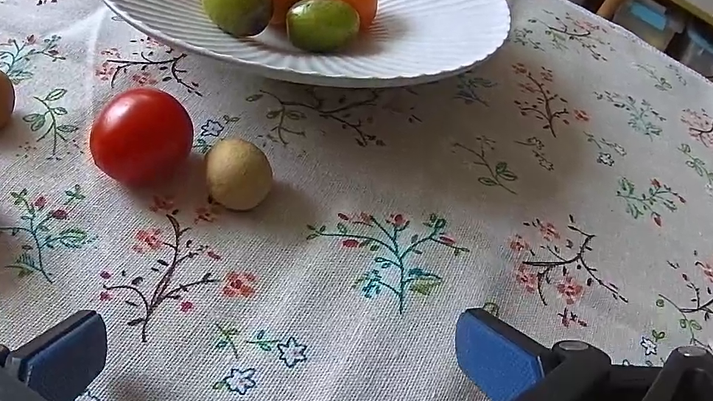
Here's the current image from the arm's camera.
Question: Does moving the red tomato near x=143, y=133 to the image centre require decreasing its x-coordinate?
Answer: No.

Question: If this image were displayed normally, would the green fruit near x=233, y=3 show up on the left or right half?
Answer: Left.

